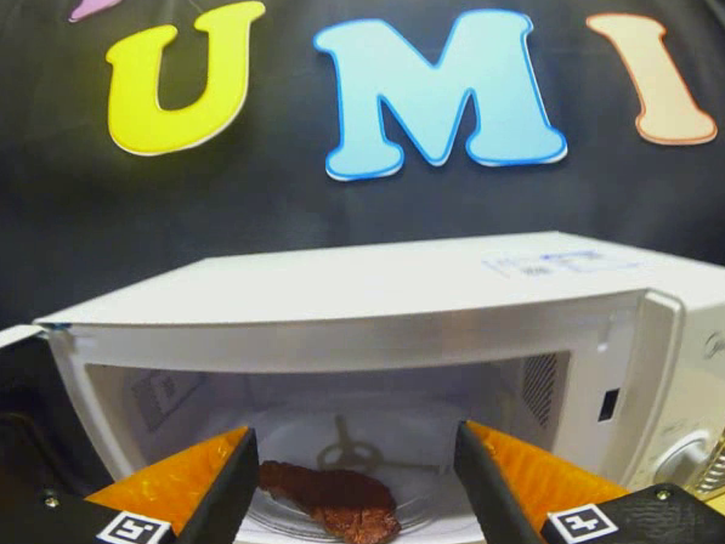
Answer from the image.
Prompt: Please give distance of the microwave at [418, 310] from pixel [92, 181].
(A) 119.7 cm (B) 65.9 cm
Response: B

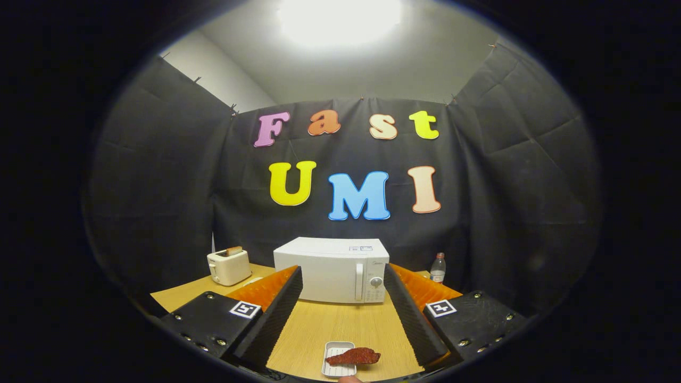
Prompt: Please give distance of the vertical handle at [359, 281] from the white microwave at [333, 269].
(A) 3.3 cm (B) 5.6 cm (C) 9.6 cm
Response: C

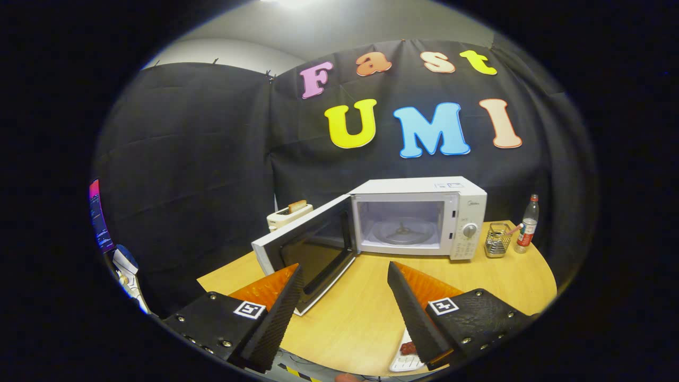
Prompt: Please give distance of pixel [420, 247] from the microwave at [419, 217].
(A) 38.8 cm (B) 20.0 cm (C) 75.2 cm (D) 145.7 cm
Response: B

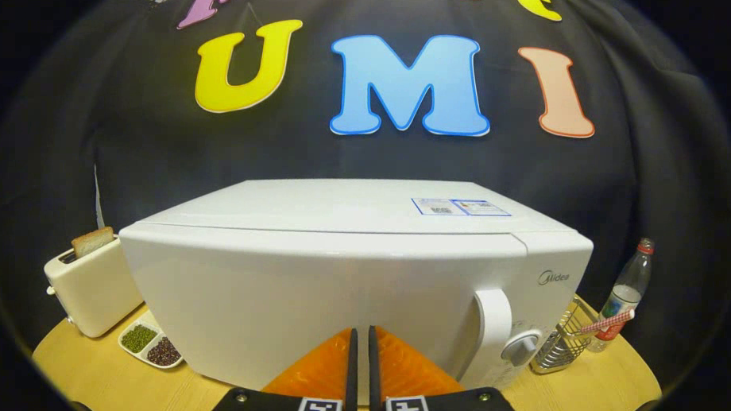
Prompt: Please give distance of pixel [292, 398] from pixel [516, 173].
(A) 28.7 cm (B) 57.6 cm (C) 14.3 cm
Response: B

